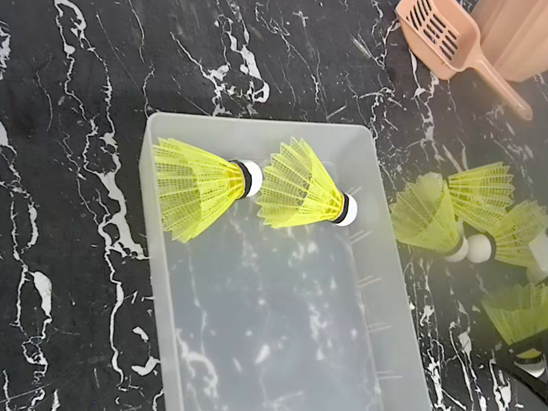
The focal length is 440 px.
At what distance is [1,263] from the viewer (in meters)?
0.28

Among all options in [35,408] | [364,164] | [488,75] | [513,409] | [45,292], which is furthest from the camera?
[488,75]

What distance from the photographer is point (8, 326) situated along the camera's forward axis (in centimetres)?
26.4

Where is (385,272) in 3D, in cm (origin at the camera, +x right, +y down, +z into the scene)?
(8.6, 5.0, 33.0)

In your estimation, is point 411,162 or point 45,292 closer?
point 45,292

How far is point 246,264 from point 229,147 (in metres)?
0.08

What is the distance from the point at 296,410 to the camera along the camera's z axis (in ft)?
1.00

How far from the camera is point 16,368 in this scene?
0.847ft

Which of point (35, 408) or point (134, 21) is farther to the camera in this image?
point (134, 21)

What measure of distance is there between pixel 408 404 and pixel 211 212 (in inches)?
7.56

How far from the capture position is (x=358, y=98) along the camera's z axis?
435 millimetres

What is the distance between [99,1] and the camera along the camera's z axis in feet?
1.19

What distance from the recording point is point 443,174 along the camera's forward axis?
448mm

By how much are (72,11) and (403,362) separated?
1.135 feet

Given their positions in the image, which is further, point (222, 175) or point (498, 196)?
point (498, 196)

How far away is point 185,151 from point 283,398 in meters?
0.17

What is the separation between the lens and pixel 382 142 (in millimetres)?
429

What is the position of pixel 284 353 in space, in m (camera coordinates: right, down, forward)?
(0.008, 0.105, 0.317)

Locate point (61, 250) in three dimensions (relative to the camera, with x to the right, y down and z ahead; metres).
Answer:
(-0.136, 0.029, 0.290)

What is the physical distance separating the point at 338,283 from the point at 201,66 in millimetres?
201

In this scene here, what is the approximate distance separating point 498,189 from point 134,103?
318 mm

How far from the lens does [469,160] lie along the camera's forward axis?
1.540 feet

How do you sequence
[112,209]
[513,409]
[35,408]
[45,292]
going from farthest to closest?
[513,409] > [112,209] > [45,292] > [35,408]
